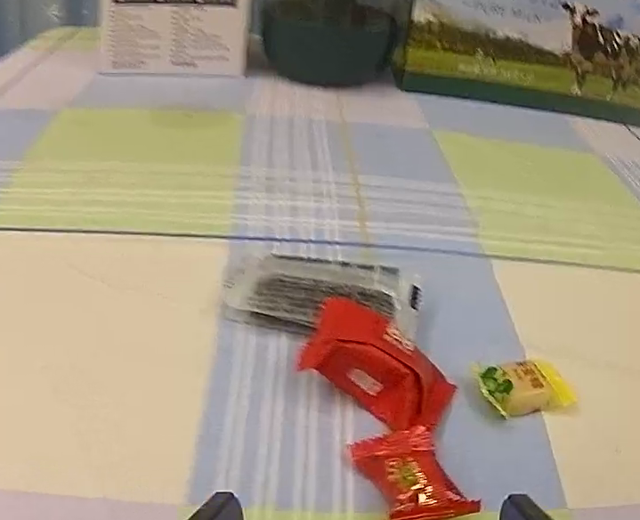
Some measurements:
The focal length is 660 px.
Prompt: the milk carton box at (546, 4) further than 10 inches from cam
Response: yes

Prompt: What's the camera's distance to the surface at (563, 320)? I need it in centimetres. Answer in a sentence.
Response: The range from the camera to the surface at (563, 320) is 33.6 centimetres.

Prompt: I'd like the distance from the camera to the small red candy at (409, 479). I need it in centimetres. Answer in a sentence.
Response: The camera sees the small red candy at (409, 479) at a depth of 22.3 centimetres.

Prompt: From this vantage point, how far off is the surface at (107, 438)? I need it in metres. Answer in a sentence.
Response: The surface at (107, 438) lies at roughly 0.246 metres from the camera.

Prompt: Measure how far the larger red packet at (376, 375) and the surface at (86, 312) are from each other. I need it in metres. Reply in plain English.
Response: Straight-line distance, the larger red packet at (376, 375) to the surface at (86, 312): 0.142 metres.

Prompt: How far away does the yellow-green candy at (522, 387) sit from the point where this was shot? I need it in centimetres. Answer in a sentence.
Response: The range from the camera to the yellow-green candy at (522, 387) is 27.5 centimetres.

